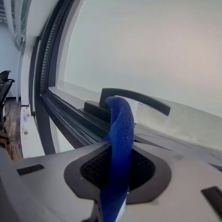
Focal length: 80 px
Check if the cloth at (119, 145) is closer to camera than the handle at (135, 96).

yes

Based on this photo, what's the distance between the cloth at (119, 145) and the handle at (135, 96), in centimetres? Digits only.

7

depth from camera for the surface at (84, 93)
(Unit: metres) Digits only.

0.25

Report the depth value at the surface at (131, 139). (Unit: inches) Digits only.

3

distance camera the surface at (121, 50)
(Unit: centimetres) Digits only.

15

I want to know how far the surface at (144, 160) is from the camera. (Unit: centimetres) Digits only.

7

